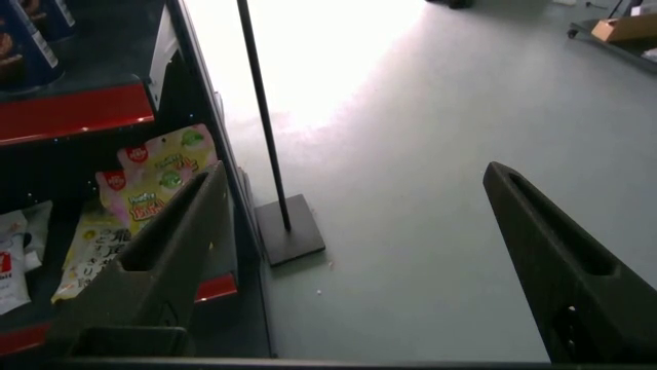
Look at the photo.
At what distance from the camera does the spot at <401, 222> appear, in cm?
Around 144.0 cm.

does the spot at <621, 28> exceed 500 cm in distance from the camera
No

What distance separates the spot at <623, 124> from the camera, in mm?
I'd estimate 1905 mm.

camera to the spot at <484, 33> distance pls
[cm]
About 262.9 cm.

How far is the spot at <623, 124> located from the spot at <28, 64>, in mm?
Just about 2556 mm.

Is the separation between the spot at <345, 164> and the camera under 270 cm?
Yes

